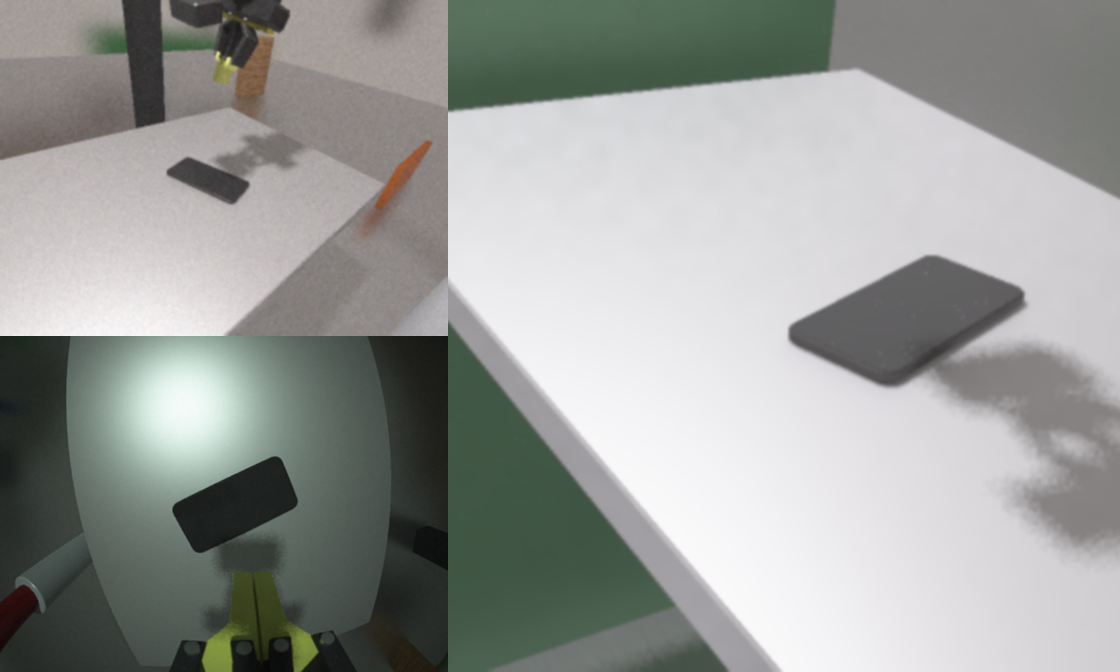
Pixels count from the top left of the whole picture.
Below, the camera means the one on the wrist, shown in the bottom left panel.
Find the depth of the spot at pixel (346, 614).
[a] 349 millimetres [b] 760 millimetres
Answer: [a]
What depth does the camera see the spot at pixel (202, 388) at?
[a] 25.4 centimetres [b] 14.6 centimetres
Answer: [a]
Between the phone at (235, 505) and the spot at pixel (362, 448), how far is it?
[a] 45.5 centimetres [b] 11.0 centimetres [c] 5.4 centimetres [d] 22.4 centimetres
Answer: [d]
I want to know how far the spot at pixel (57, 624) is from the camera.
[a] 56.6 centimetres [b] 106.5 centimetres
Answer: [b]
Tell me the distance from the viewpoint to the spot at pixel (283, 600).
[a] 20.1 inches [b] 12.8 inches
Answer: [b]
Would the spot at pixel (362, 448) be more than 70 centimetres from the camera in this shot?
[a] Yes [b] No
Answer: [b]
